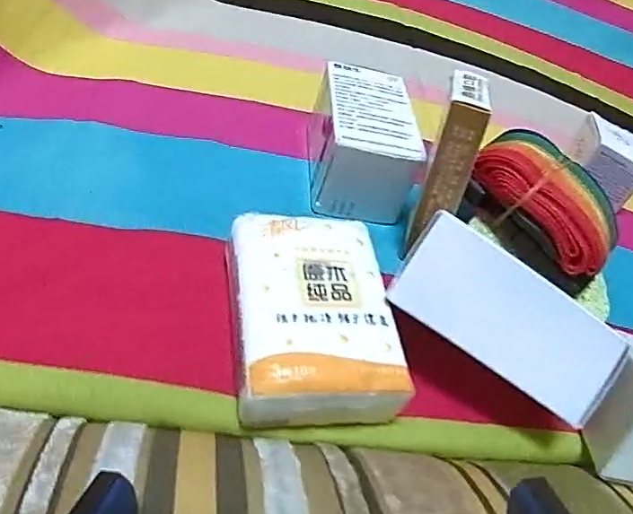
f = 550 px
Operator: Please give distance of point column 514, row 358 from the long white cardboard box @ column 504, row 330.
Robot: 0.010 m
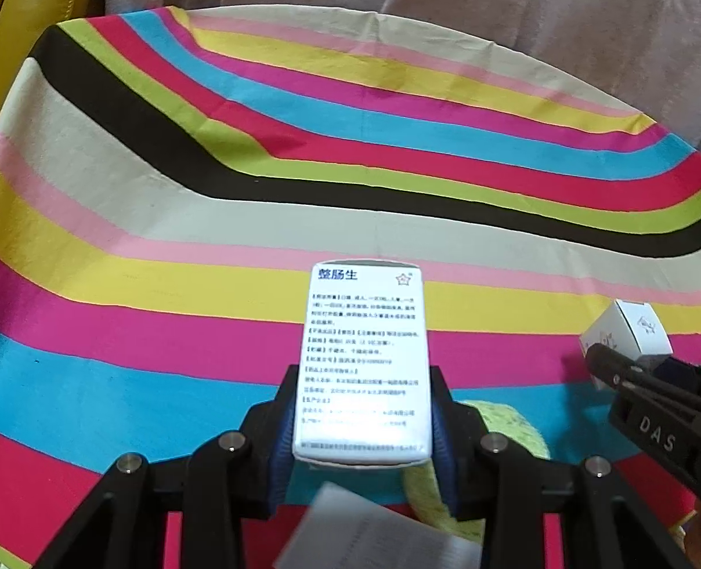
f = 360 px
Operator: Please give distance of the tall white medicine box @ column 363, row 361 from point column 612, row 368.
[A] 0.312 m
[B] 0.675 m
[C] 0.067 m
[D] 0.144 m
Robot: D
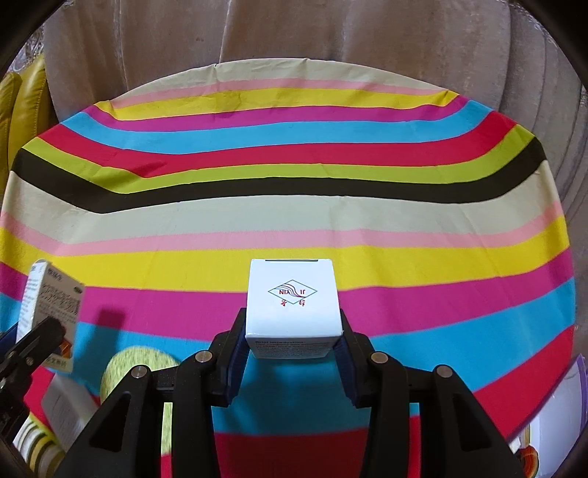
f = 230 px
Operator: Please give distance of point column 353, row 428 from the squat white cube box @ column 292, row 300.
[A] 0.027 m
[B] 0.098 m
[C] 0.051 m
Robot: B
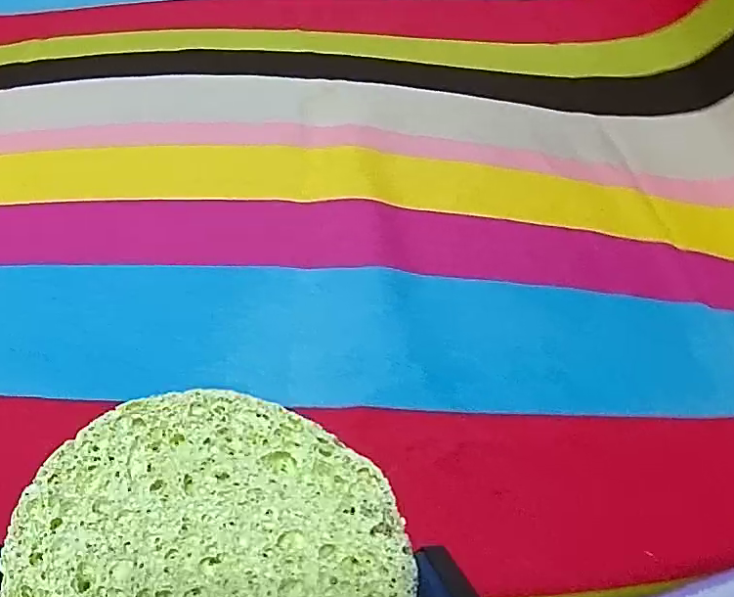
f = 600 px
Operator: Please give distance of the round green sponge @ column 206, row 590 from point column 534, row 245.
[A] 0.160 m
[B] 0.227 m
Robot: B
